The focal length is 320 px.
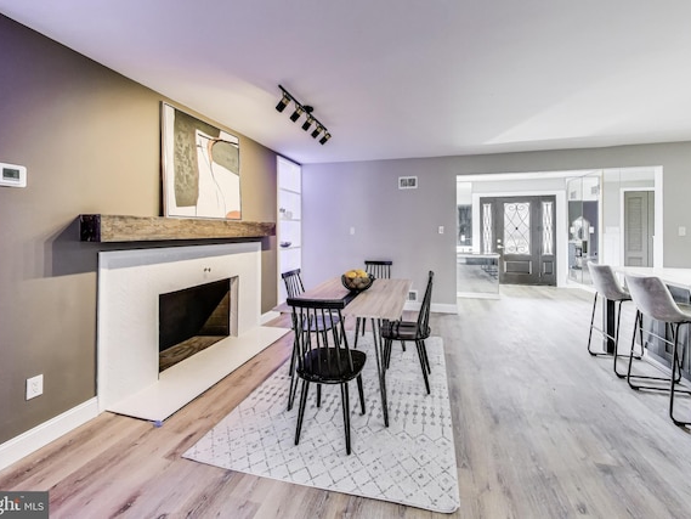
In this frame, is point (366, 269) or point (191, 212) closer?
point (191, 212)

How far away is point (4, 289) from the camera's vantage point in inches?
70.3

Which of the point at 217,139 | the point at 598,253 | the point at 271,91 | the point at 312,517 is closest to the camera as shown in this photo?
the point at 312,517

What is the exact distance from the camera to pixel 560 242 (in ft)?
22.4

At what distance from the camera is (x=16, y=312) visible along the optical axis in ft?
6.03

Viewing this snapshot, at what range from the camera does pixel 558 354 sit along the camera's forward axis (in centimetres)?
322

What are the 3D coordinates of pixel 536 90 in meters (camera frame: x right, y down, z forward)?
(1.58, -1.40, 2.63)

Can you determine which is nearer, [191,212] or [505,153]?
[191,212]

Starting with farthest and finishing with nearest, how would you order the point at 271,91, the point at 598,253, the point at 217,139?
the point at 598,253, the point at 217,139, the point at 271,91

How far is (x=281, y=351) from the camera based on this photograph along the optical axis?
334cm

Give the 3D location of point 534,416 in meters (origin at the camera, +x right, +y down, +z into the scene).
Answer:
(1.28, 1.06, 2.15)

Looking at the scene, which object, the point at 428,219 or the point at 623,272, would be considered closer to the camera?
the point at 623,272

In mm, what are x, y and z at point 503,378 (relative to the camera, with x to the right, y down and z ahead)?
(1343, 1010, 2703)

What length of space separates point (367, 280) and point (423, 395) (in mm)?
991

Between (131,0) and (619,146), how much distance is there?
5.40 meters

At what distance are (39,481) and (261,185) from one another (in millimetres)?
3405

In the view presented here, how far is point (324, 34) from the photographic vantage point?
194cm

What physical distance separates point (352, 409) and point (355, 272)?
1050 millimetres

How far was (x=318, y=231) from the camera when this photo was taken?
547 cm

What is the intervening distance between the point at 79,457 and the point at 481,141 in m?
4.72

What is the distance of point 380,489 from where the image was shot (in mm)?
1546

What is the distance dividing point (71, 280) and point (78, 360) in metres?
0.53

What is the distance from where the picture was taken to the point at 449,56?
2156mm
